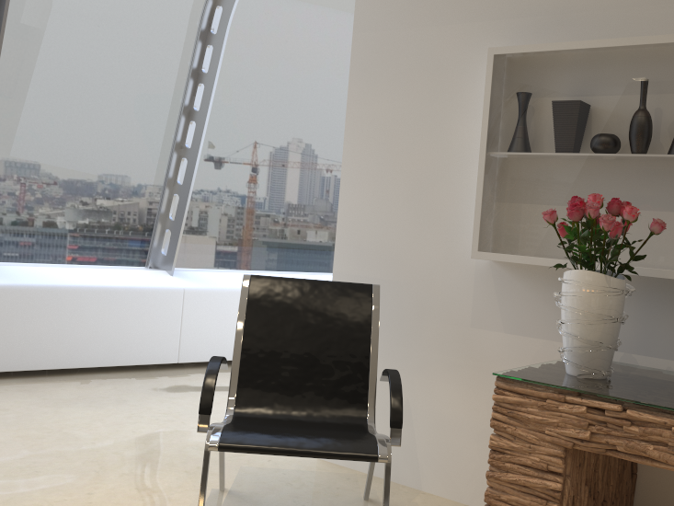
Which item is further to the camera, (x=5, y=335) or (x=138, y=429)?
(x=5, y=335)

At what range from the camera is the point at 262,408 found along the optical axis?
3442 mm

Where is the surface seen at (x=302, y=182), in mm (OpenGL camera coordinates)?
(-301, 625, -7225)

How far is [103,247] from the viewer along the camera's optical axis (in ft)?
20.8

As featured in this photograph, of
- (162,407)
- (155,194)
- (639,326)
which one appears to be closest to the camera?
(639,326)

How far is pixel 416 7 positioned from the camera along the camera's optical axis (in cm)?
394

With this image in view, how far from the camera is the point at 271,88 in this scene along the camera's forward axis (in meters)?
6.69

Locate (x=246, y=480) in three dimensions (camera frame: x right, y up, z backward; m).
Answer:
(-0.42, -1.05, -3.82)

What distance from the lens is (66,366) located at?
5.75 metres

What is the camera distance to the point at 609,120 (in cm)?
318

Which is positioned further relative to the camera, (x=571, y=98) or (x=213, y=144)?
(x=213, y=144)

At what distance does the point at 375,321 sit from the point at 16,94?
11.0 feet

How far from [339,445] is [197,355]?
11.9 ft

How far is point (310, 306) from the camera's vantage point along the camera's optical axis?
364cm

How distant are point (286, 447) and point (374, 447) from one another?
31cm

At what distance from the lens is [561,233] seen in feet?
9.53

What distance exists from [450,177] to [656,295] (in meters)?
1.08

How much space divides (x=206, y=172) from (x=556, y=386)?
448 centimetres

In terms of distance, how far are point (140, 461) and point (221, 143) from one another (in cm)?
323

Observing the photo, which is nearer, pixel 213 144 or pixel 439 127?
pixel 439 127

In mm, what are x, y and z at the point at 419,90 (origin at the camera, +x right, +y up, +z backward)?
(402, 788, -3924)

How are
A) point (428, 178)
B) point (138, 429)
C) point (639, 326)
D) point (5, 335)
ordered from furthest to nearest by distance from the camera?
point (5, 335), point (138, 429), point (428, 178), point (639, 326)

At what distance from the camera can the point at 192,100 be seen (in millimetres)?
6274
